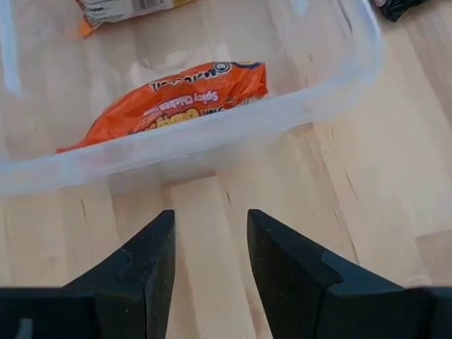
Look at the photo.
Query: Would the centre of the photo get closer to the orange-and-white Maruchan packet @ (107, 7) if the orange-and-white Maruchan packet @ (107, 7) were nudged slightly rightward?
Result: yes
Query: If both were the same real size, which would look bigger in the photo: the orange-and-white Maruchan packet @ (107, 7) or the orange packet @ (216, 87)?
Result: the orange packet
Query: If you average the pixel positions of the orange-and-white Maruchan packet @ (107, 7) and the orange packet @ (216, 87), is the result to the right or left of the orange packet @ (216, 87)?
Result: left
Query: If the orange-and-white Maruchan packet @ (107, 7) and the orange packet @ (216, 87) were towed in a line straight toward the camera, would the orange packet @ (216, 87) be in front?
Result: yes
